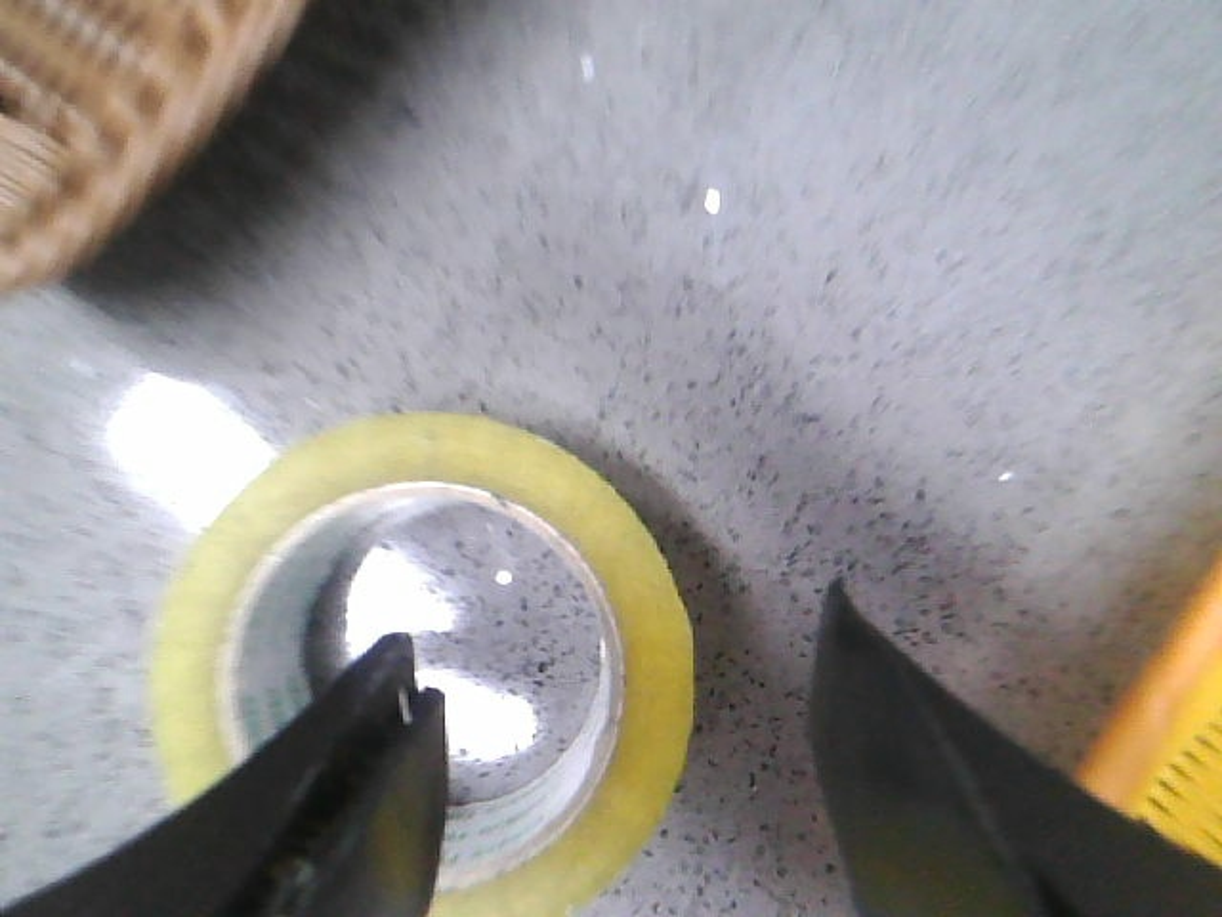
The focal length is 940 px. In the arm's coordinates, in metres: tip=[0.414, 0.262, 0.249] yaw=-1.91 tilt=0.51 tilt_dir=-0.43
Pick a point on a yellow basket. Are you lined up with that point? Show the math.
Yellow basket: pixel (1152, 765)
Going straight down, the gripper lands at: (608, 647)
Offset right in the picture ~ 0.104 m
Offset up in the picture ~ -0.024 m
Picture right, in the arm's axes = (cos(yaw), sin(yaw)) = (cos(-1.91), sin(-1.91)) = (-0.333, -0.943)
Picture up, in the arm's axes = (-sin(yaw), cos(yaw)) = (0.943, -0.333)
Move = offset right * picture right + offset up * picture up = 0.104 * (-0.333, -0.943) + (-0.024) * (0.943, -0.333) = (-0.057, -0.090) m
New position = tip + move = (0.414, 0.262) + (-0.057, -0.090) = (0.357, 0.172) m
Length of the move = sqrt((-0.057)**2 + (-0.090)**2) = 0.107 m
Lined up (within 0.02 m)? 0.107 >= 0.02, so no
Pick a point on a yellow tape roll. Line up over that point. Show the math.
Yellow tape roll: pixel (371, 453)
Going straight down, the gripper lands at: (608, 647)
Offset right in the picture ~ -0.048 m
Offset up in the picture ~ 0.040 m
Picture right, in the arm's axes = (cos(yaw), sin(yaw)) = (cos(-1.91), sin(-1.91)) = (-0.333, -0.943)
Picture up, in the arm's axes = (-sin(yaw), cos(yaw)) = (0.943, -0.333)
Move = offset right * picture right + offset up * picture up = -0.048 * (-0.333, -0.943) + 0.040 * (0.943, -0.333) = (0.054, 0.032) m
New position = tip + move = (0.414, 0.262) + (0.054, 0.032) = (0.468, 0.294) m
Length of the move = sqrt(0.054**2 + 0.032**2) = 0.063 m
Lined up already (within 0.02 m)? 0.063 >= 0.02, so no
